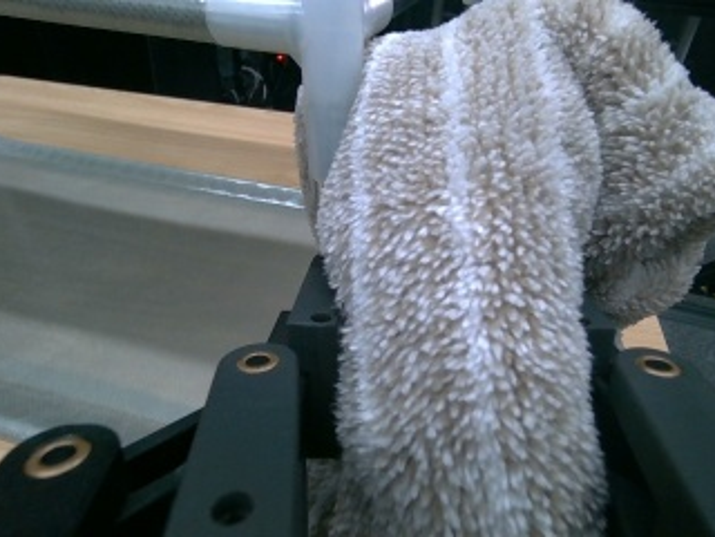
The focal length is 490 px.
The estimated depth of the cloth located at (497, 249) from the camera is 6.7 cm.
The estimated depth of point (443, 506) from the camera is 6.1 cm.
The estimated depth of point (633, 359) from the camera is 7.1 cm.
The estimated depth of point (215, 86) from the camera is 165.4 cm.
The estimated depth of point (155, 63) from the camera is 157.5 cm.
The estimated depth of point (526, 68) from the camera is 7.6 cm.
